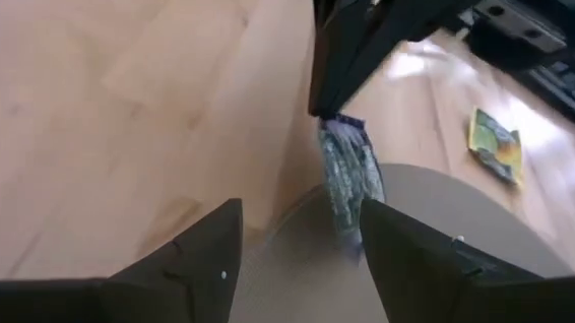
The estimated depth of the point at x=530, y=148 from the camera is 387 millimeters.
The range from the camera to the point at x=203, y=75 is 176 millimeters.
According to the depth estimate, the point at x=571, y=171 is 421 millimeters from the camera.
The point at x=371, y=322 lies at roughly 150 millimeters from the camera.
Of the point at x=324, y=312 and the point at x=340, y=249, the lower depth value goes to the point at x=324, y=312.
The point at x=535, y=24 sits 143 millimeters from the camera.
